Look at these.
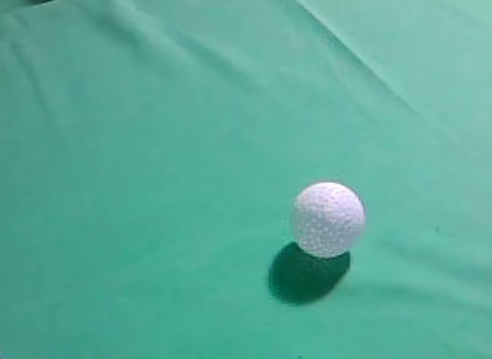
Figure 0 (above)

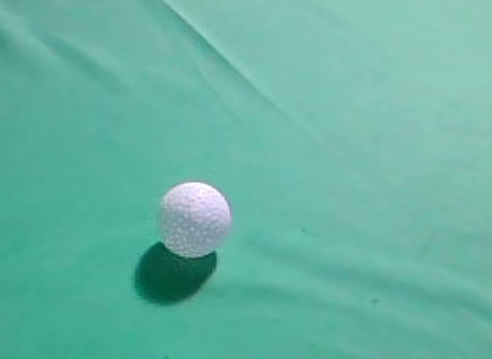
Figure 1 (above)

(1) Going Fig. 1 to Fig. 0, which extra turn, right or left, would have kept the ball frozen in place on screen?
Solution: right
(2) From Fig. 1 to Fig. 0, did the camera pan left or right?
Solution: left
